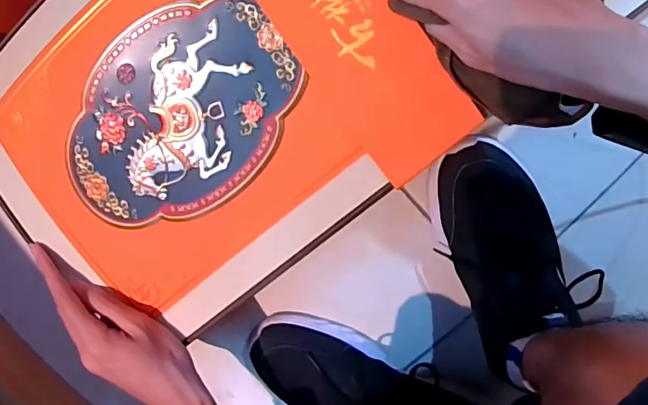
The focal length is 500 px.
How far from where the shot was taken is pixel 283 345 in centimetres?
46.7

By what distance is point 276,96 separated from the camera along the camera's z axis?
1.080ft

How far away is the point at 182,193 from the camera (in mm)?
349

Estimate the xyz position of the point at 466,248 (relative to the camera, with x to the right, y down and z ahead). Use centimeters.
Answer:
(12.5, 4.3, 42.7)

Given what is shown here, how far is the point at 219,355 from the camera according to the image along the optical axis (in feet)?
1.69

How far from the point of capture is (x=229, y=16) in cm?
31.0

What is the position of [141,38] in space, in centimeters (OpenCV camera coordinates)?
(-13.1, -10.5, 31.3)

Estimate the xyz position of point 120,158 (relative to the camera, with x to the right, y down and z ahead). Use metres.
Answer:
(-0.150, -0.026, 0.339)

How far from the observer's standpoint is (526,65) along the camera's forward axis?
24.2cm

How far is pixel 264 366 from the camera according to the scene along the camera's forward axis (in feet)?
1.54

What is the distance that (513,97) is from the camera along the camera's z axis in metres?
0.30

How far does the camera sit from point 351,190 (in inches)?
13.76

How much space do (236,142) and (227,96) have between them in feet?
0.10
